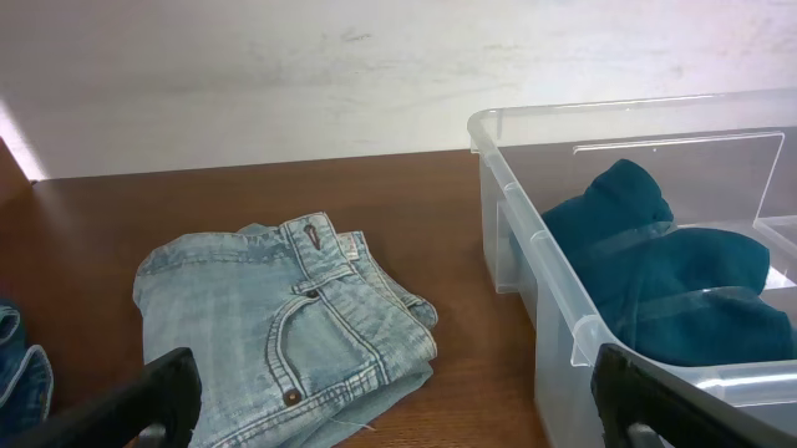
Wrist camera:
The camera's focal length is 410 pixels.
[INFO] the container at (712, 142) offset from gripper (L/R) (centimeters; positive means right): 28.0
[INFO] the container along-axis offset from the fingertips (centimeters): 28.3
